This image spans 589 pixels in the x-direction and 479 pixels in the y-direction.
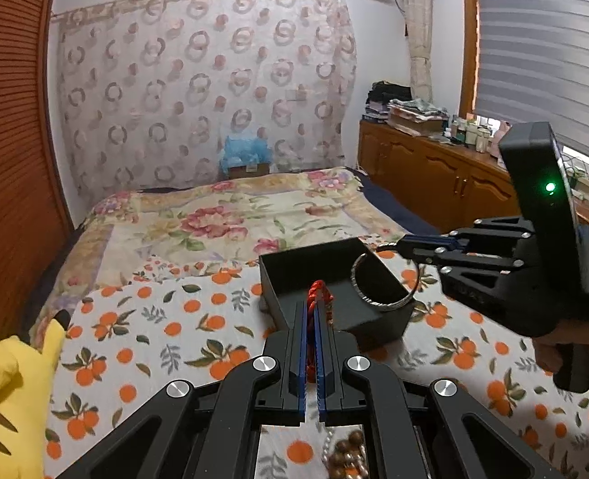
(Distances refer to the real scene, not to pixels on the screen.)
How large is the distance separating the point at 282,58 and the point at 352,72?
0.589 metres

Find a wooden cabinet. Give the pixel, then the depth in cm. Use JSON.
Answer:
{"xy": [438, 176], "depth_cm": 151.8}

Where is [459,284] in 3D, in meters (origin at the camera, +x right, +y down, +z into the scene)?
(0.105, 0.029, 0.154)

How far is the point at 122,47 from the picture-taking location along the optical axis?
4.294ft

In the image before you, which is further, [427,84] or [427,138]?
[427,84]

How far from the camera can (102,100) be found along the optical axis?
1452mm

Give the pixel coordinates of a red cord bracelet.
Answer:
(317, 292)

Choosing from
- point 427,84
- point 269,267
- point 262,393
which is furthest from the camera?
point 427,84

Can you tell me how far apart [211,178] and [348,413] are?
216.5cm

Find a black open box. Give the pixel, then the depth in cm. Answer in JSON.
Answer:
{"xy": [306, 265], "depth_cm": 33.6}

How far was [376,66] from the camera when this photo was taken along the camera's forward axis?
6.434 feet

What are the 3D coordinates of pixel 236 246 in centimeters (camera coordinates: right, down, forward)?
(-19.7, 2.5, 93.6)

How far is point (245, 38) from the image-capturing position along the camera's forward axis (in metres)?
1.599

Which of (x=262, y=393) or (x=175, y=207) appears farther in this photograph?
(x=175, y=207)

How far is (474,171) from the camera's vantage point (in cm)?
124.6

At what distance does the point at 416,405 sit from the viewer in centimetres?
6.4

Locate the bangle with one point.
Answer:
[382,306]

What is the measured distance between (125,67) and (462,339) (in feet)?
7.302

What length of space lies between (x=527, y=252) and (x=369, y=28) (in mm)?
2444

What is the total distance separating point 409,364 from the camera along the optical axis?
250mm

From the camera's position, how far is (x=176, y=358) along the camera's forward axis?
0.254m
